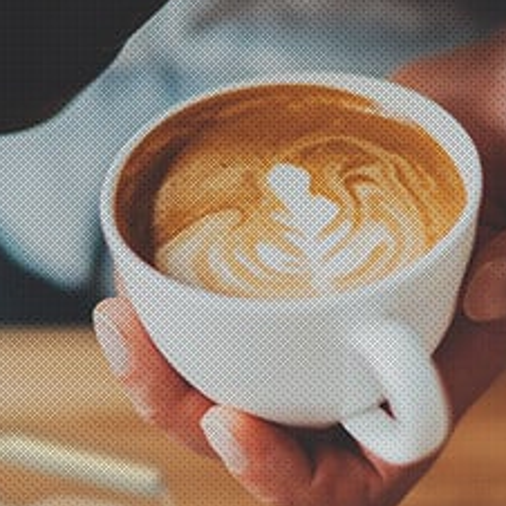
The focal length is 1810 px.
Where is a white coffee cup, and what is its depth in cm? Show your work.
Position in the image: (325, 325)
Edges: (142, 316), (451, 307)
Span in the image = √((451 - 142)² + (316 - 307)²) = 309 px
Physical span ≈ 9.4 cm
Depth = focal length · physical span / span in the image = 1810 · 9.4 / 309 = 55.1 cm
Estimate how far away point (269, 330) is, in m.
0.538
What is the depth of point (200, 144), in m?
0.621
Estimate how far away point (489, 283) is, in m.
0.590
